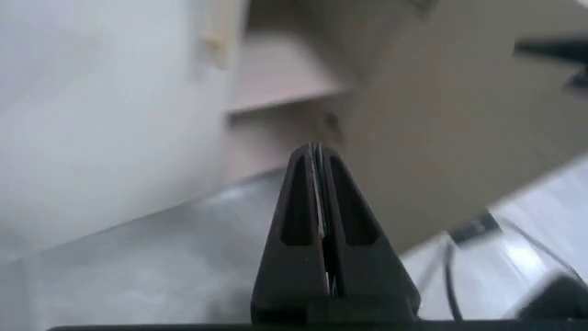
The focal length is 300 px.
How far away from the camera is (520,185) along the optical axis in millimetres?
541

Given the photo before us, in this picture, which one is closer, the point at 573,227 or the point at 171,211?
the point at 171,211

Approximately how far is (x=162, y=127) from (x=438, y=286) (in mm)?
922

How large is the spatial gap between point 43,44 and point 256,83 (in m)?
0.374

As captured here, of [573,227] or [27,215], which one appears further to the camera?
[573,227]

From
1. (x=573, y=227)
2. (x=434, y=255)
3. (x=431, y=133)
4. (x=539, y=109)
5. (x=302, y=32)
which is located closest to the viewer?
(x=539, y=109)

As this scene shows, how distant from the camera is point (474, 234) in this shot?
3.485 feet

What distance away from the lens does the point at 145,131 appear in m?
0.481

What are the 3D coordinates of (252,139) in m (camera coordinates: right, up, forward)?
(-0.117, 0.092, 0.877)

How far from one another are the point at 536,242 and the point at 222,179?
4.045 feet

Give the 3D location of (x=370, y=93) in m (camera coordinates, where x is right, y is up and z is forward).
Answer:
(0.184, 0.182, 0.701)

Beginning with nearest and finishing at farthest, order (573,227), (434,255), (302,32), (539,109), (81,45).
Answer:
1. (81,45)
2. (539,109)
3. (302,32)
4. (434,255)
5. (573,227)

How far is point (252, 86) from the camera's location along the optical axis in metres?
0.618

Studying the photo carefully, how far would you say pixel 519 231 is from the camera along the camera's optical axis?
1.157m

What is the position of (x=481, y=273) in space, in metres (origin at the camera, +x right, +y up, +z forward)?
(0.647, -0.350, 1.010)

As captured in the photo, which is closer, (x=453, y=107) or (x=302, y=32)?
(x=453, y=107)

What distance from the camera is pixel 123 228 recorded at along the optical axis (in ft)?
2.538

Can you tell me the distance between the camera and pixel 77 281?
26.98 inches

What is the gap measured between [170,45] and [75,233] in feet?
1.617

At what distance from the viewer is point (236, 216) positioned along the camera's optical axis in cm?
88.8

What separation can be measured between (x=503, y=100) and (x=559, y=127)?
3.49 inches

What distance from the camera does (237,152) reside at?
33.09 inches

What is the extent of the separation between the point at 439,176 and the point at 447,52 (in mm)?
259
